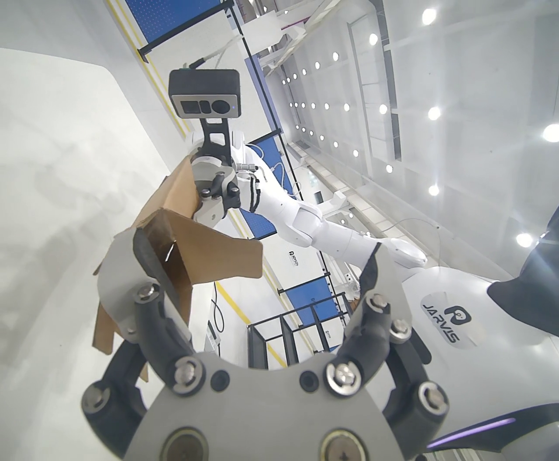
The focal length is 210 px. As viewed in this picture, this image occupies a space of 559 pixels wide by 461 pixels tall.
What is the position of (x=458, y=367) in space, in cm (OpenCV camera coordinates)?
(27.1, 18.9, 27.3)

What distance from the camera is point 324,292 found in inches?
155.51

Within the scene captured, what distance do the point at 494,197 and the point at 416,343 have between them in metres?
4.308

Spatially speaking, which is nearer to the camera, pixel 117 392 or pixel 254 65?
pixel 117 392

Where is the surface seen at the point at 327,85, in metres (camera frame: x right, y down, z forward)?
(1.651, -4.083, 5.583)

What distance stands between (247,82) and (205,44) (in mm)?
600

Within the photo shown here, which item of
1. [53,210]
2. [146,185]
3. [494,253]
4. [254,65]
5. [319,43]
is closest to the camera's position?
[53,210]

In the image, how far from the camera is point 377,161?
5184 mm

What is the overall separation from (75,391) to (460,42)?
182.80 inches

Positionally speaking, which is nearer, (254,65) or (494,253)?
(254,65)

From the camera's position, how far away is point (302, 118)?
262.61 inches

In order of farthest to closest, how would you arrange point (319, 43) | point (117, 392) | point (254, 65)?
point (319, 43)
point (254, 65)
point (117, 392)

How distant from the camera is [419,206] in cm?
453.9

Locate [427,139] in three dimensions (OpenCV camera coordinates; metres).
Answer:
(2.960, -1.749, 3.706)

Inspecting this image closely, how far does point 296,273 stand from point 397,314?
3.960 meters

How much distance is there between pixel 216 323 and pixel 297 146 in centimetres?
641.5

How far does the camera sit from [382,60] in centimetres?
380.4

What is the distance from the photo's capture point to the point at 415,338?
336 millimetres

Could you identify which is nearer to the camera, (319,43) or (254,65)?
(254,65)

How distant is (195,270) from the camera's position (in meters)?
0.149

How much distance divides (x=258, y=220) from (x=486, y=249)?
158.08 inches

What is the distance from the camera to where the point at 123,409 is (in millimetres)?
59

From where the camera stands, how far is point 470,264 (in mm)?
3753
